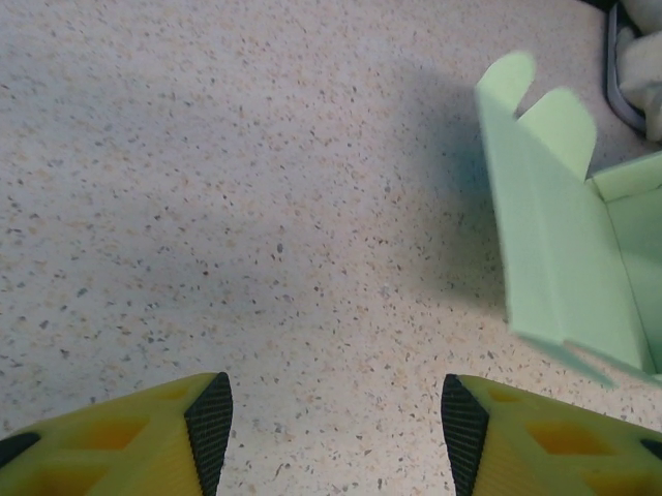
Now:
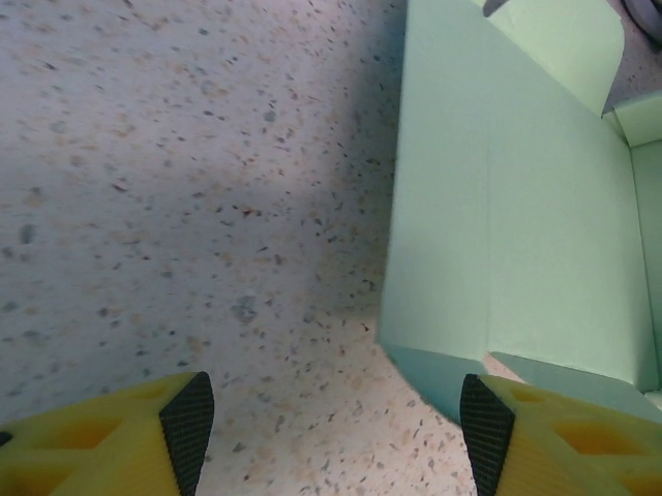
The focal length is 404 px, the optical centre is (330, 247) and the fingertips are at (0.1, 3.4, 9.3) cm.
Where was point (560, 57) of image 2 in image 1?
[558, 143]
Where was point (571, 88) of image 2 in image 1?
[566, 164]
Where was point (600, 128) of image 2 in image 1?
[586, 191]
